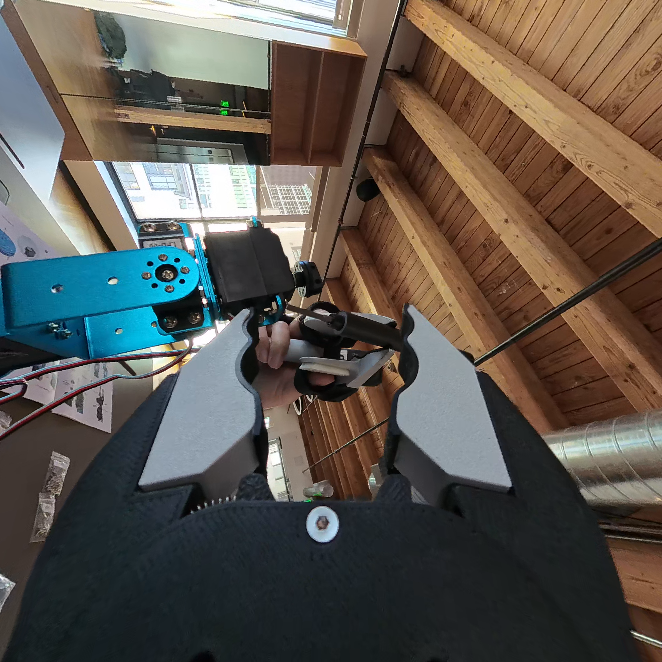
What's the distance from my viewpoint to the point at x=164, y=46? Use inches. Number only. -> 78.8
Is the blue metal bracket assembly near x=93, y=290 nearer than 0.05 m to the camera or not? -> no
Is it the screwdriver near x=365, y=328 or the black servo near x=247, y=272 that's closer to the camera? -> black servo
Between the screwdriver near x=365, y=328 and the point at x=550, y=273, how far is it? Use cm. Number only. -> 195.9
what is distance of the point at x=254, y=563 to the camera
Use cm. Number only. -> 4.5
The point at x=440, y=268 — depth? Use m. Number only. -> 2.522
